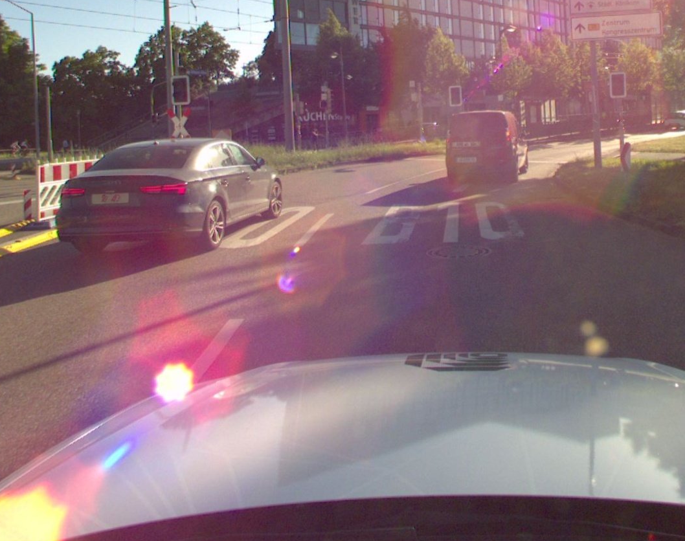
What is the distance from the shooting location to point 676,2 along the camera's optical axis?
919 inches

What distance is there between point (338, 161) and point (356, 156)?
1.30m

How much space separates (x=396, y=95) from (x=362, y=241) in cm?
5519

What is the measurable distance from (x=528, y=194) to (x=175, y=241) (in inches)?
296

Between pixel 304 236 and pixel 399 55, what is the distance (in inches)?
2106

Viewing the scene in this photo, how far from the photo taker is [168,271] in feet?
24.6

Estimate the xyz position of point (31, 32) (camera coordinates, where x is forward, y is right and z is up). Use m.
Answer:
(40.53, -19.15, 14.72)

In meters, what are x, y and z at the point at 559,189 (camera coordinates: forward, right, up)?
(12.81, 4.60, 1.58)

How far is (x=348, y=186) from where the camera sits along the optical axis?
51.1 feet

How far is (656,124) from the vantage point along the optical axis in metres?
46.0

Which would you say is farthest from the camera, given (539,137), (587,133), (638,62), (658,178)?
(638,62)

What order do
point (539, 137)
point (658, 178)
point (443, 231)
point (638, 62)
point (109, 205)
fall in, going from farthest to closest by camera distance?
point (638, 62) > point (539, 137) > point (658, 178) > point (443, 231) > point (109, 205)

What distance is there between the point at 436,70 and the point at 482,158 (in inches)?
1312

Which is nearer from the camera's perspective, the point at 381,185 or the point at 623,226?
the point at 623,226

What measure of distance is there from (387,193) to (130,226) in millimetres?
7297

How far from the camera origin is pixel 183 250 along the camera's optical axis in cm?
790

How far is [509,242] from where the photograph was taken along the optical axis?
7814mm

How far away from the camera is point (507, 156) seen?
14017 mm

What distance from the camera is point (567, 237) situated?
7.79 m

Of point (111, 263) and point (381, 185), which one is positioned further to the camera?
point (381, 185)

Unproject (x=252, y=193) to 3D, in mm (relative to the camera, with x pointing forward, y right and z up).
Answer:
(9652, -1280, 1144)

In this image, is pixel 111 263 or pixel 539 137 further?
pixel 539 137

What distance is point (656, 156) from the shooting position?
2006 centimetres
